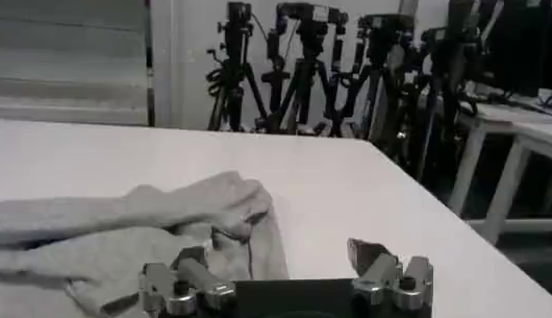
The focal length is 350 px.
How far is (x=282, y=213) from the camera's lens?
1.315 ft

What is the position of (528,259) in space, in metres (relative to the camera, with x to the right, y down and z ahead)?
(1.026, 0.405, 1.369)

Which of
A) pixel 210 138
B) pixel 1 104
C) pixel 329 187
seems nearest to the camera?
pixel 329 187

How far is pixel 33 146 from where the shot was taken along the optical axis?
0.527 m

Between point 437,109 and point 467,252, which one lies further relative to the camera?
point 437,109

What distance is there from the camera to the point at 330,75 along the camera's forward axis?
1.413m

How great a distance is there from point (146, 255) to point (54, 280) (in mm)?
66

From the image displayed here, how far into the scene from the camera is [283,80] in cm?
123.1

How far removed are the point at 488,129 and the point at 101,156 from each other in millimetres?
1288

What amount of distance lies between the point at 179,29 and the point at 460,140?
1186 millimetres

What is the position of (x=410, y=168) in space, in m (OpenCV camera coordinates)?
(0.527, 0.038, 1.348)

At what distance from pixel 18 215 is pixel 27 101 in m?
0.918

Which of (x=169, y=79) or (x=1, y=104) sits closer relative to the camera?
(x=1, y=104)

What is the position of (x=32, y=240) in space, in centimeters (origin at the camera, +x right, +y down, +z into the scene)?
(-20.7, 6.9, 28.6)

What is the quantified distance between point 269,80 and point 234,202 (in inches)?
33.79

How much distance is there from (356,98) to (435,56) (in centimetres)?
35.8

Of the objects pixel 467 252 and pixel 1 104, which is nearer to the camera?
pixel 467 252

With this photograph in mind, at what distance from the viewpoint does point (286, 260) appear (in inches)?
12.46

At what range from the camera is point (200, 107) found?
1568 mm

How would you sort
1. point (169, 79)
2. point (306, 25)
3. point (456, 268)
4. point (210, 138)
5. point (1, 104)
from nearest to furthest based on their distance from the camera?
point (456, 268)
point (210, 138)
point (1, 104)
point (306, 25)
point (169, 79)

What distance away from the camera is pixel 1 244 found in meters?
0.279

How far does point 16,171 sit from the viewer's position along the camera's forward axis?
1.449 ft

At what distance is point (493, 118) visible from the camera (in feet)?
4.124
